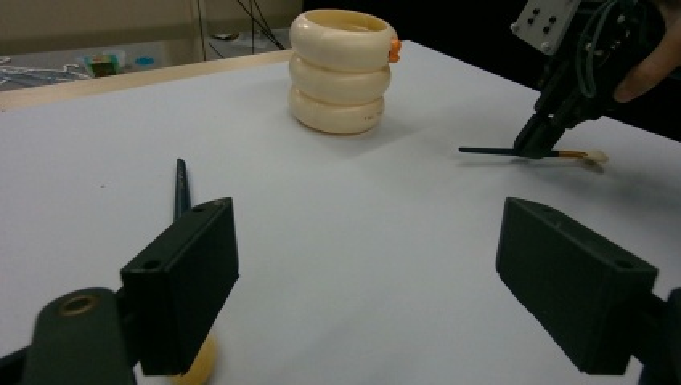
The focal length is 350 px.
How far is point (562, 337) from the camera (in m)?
0.078
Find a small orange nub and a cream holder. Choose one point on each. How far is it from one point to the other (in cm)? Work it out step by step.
Small orange nub: pixel (395, 44), depth ≈ 31.4 cm
Cream holder: pixel (344, 42), depth ≈ 29.2 cm
Gap in the image plane ≈ 4.7 cm
Depth gap = 31.4 - 29.2 = 2.2 cm
Total distance = √(gap in the image plane² + depth gap²) = √(4.7² + 2.2²) = 5.2 cm
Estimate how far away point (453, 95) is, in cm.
47.5
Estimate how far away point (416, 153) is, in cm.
34.8
